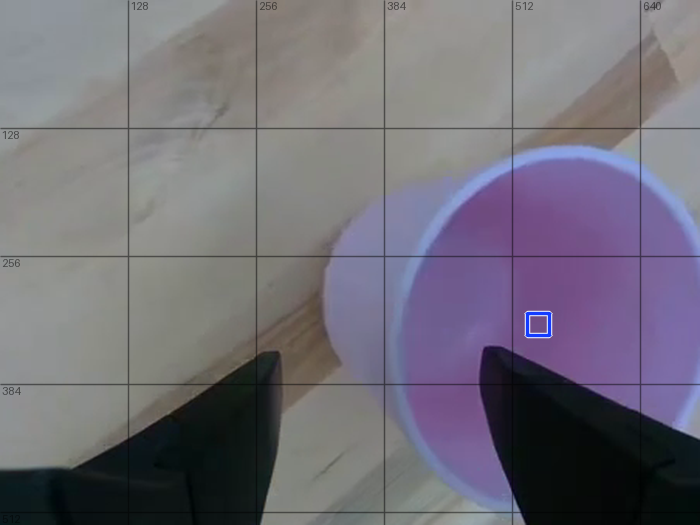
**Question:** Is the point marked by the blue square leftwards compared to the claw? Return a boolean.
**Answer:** false

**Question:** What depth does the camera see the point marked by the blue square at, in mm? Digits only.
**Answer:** 183

